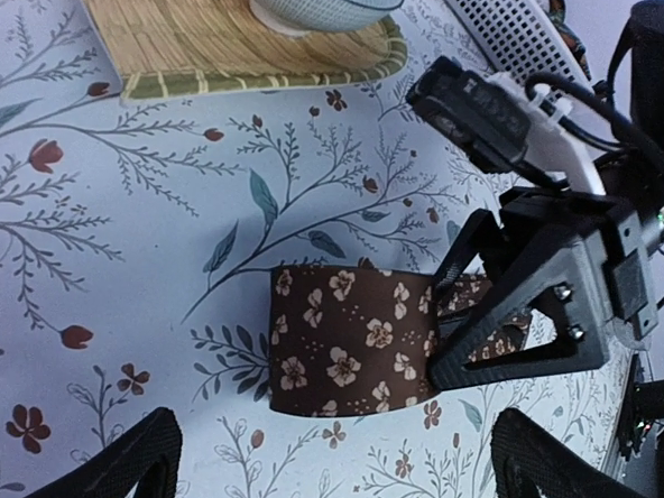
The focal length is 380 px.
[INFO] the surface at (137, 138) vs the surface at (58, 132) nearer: surface at (58, 132)
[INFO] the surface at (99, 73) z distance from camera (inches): 5.7
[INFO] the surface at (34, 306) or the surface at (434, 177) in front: surface at (34, 306)
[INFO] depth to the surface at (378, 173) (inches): 9.2
